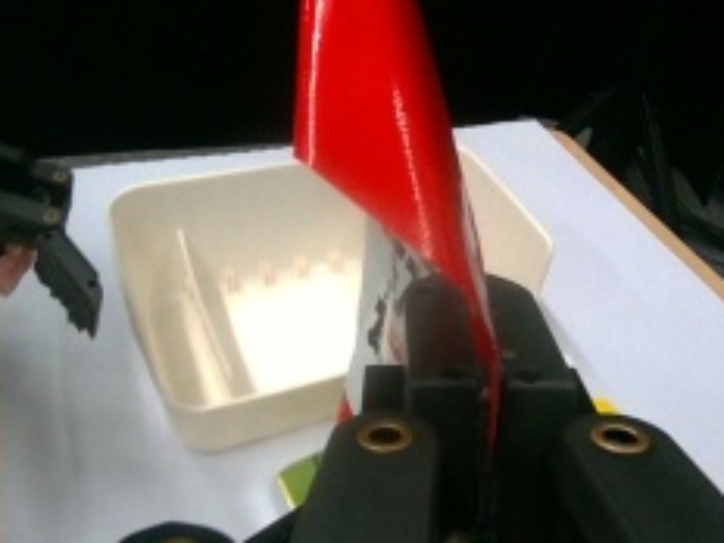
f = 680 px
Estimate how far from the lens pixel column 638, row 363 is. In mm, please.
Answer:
449 mm.
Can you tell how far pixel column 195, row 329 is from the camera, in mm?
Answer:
433 mm.
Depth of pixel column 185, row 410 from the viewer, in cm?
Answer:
33.9 cm.
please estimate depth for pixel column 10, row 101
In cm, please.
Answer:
134.7 cm.
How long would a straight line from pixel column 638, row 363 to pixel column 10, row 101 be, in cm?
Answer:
130.3 cm.
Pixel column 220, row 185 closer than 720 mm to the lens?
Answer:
Yep.
